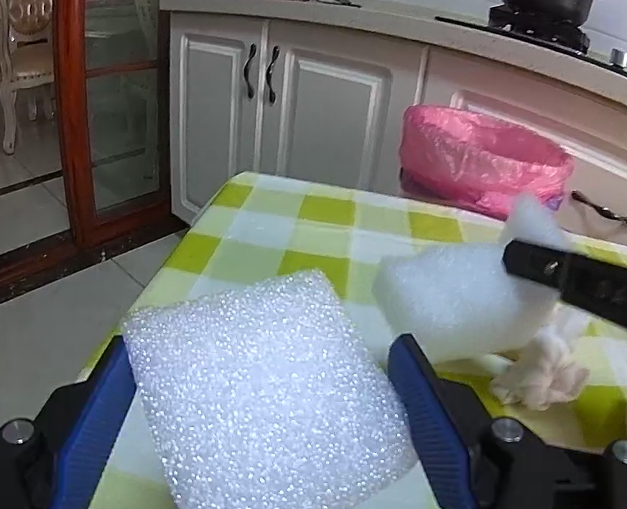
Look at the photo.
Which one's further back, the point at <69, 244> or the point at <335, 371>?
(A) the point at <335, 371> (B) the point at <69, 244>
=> B
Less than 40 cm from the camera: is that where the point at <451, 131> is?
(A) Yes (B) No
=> B
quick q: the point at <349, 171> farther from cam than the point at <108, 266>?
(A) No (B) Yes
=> A
